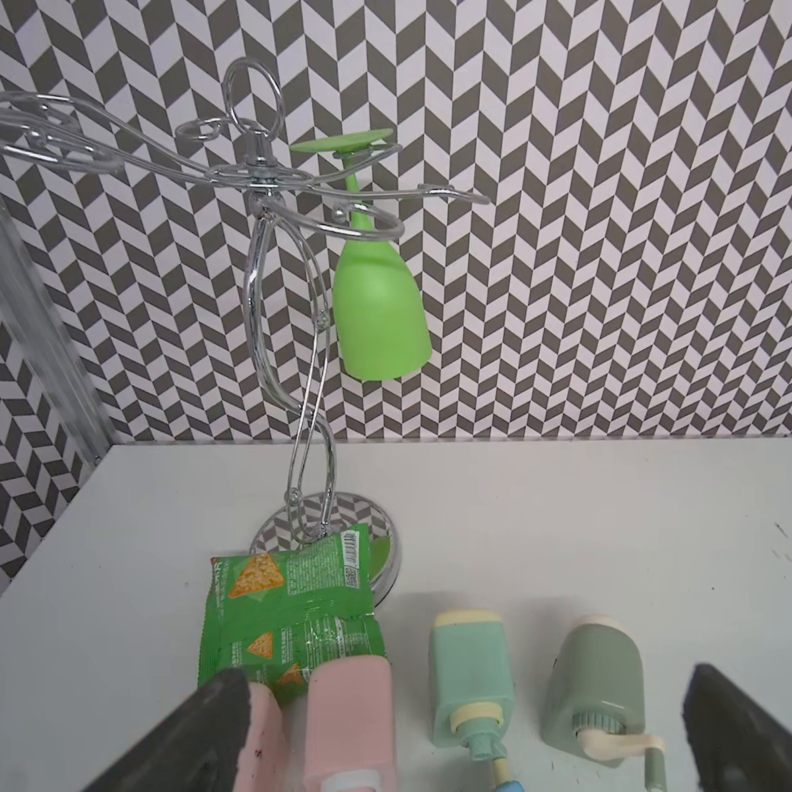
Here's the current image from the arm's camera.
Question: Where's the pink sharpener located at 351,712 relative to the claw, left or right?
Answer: left

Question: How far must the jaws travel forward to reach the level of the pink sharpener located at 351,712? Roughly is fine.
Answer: 10 centimetres

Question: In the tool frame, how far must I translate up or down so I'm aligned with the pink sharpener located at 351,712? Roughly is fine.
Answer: 18 centimetres down

